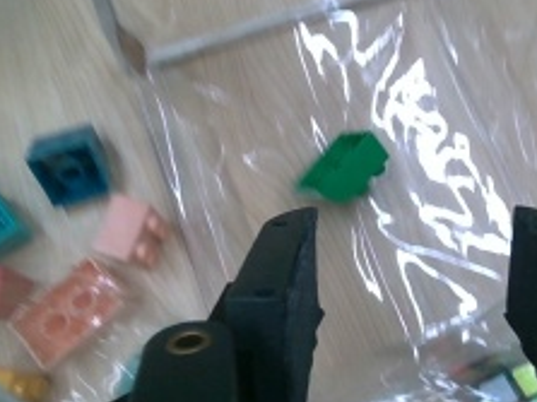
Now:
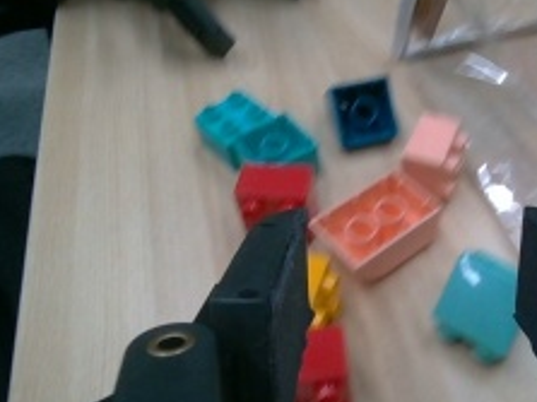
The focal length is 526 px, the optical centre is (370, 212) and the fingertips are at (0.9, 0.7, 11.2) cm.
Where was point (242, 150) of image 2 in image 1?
out of view
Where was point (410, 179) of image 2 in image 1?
[102, 267]
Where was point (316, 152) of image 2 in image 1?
[25, 218]
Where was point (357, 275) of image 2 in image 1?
[47, 375]
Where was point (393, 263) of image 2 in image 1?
[80, 357]
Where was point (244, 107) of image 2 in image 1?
out of view
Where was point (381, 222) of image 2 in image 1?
[72, 317]
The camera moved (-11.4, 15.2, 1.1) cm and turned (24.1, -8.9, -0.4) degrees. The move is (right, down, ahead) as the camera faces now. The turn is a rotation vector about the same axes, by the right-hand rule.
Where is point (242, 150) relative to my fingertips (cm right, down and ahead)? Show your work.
Same point in image 1: out of view, so can't triangulate
Depth ≈ 25.4 cm
Right of the camera = (x − centre x) × depth ÷ focal length = (242 − 370) × 25.4 ÷ 526 = -6.2 cm
Down from the camera = (y − centre y) × depth ÷ focal length = (150 − 212) × 25.4 ÷ 526 = -3.0 cm
From the fingertips = (right, down, depth) − fingertips = (-6.2, -3.0, 25.4) − (0.9, 0.7, 11.2) = (-7.1, -3.7, 14.2) cm
If I closed now, would that point be between the fingertips? no
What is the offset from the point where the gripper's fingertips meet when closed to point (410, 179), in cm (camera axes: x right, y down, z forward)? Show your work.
Same point in image 1: (102, 267)
Lens distortion: small
Corrected for the turn = (102, 267) rotated by (-24.1, 8.9, 0.4) degrees = (168, 502)
Disparity in y = 502 − 179 = 323 px
Pixels from centre = 502 − 212 = 290 px
Depth = (focal length × move down − pixels from centre × move ahead) ÷ disparity = (526 × 15.2 − 290 × 1.1) ÷ 323 = (7995.2 − 319) ÷ 323 = 7676.2 ÷ 323 = 23.8 cm
Right of the camera = (x − centre x) × depth ÷ focal length = (410 − 370) × 23.8 ÷ 526 = 1.8 cm
Down from the camera = (y − centre y) × depth ÷ focal length = (179 − 212) × 23.8 ÷ 526 = -1.5 cm
From the fingertips = (right, down, depth) − fingertips = (1.8, -1.5, 23.8) − (0.9, 0.7, 11.2) = (0.9, -2.2, 12.6) cm
If I closed now, would that point be between the fingertips? no
